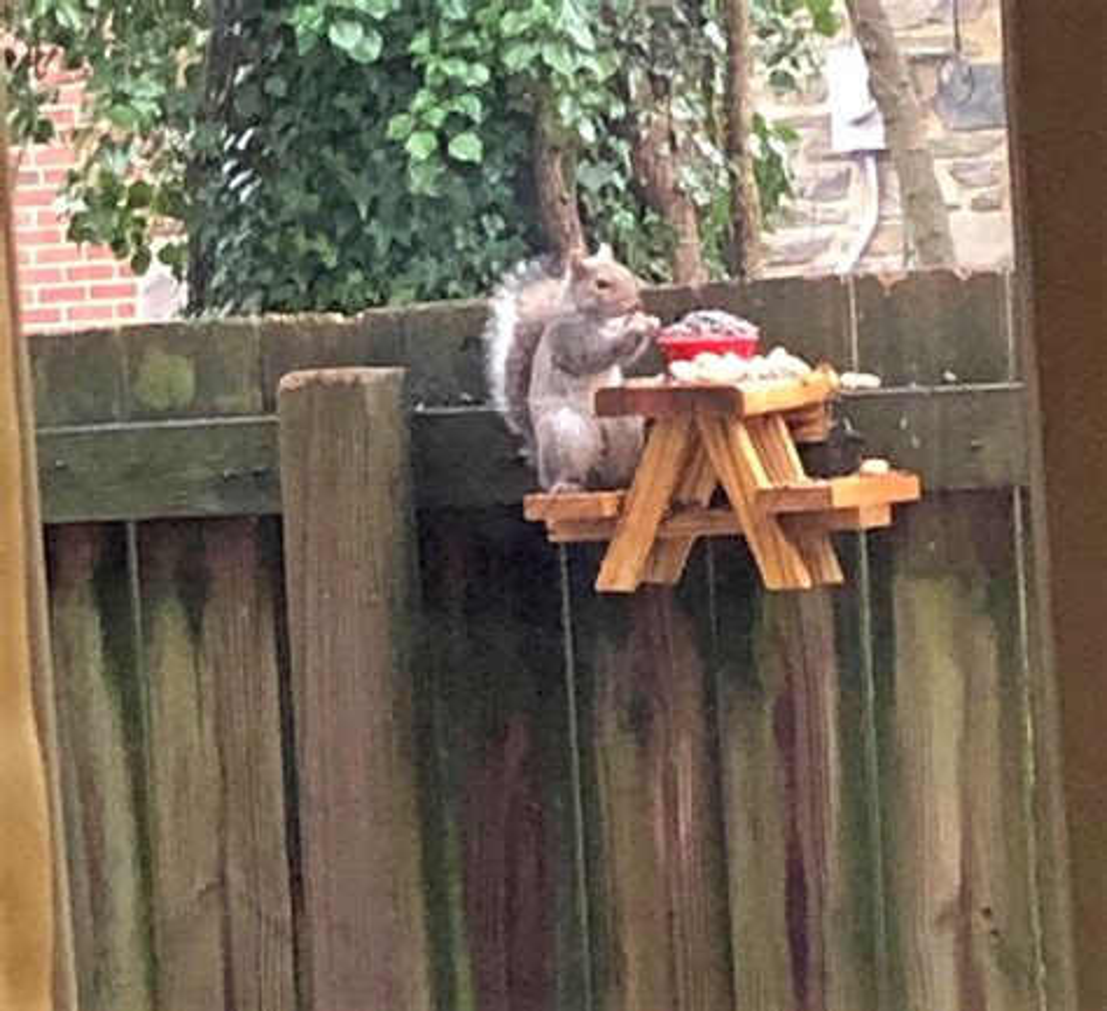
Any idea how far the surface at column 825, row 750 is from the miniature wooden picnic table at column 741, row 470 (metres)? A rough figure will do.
Approximately 0.3 m
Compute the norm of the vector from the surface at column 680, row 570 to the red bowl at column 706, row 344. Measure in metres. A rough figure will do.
Approximately 0.2 m
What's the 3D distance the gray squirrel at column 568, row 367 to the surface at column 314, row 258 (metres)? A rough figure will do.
Approximately 0.3 m
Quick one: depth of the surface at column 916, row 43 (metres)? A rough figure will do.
Approximately 3.0 m
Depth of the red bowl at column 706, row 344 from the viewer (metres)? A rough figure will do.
Approximately 3.1 m
